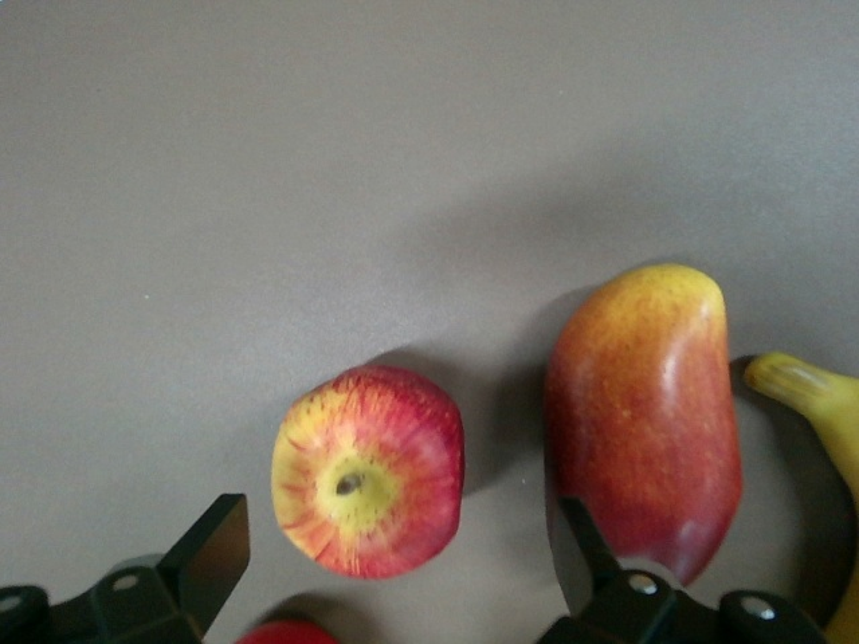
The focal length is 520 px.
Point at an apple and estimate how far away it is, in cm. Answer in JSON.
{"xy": [368, 462], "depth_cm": 16.8}
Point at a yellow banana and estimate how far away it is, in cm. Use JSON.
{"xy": [822, 395], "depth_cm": 18.9}
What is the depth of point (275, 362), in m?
0.231
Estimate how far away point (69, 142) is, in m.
0.234
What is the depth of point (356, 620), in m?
0.235
